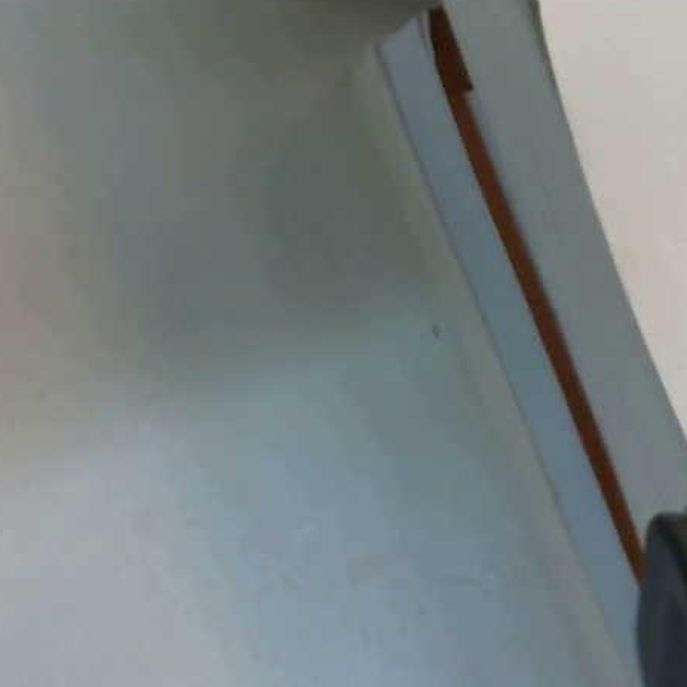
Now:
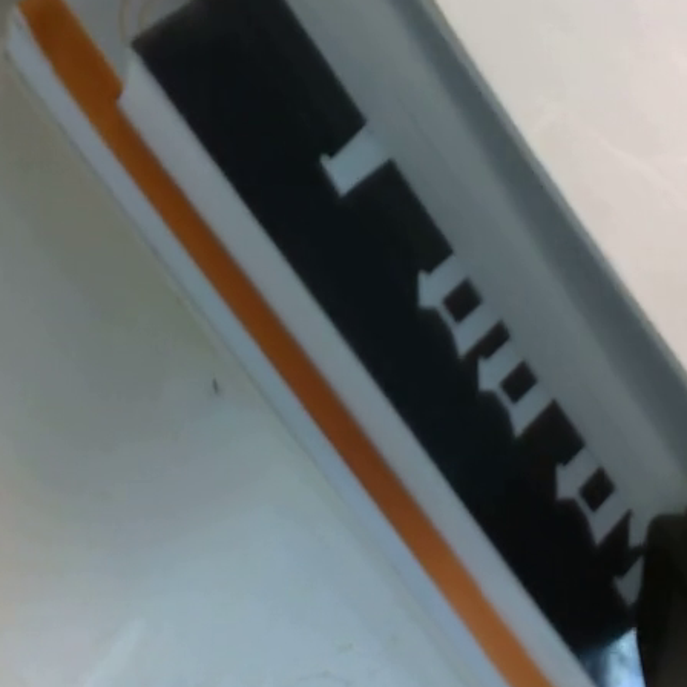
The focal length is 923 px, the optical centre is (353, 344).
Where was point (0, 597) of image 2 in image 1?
[258, 433]
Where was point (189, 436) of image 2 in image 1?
[413, 357]
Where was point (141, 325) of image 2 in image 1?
[398, 260]
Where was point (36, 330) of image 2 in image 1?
[325, 237]
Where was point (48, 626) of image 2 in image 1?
[286, 469]
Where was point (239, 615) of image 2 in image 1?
[422, 513]
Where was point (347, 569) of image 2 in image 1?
[505, 505]
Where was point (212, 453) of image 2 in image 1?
[427, 376]
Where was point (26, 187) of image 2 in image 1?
[342, 130]
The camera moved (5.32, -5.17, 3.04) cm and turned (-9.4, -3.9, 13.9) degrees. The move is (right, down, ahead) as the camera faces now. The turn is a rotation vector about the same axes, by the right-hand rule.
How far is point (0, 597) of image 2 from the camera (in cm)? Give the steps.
Same point in image 1: (258, 433)
Lens distortion: small
Without the rotation = (258, 433) rotated by (9.4, 3.9, -13.9) degrees = (327, 295)
Parallax in x = 327 - 0 = 327 px
Pixels from centre = 327 - 353 = -26 px
Depth = (focal length × move right - pixels from centre × move ahead) / parallax = (923 × 5.32 - (-26) × 3.04) / 327 = (4910.36 - (-79.04)) / 327 = 4989.4 / 327 = 15.3 cm
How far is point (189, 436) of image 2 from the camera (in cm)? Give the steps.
Same point in image 1: (413, 357)
Lens distortion: small
Without the rotation = (413, 357) rotated by (9.4, 3.9, -13.9) degrees = (460, 183)
Parallax in x = 460 - 189 = 271 px
Pixels from centre = 460 - 353 = 107 px
Depth = (focal length × move right - pixels from centre × move ahead) / parallax = (923 × 5.32 - 107 × 3.04) / 271 = (4910.36 - 325.28) / 271 = 4585.08 / 271 = 16.9 cm
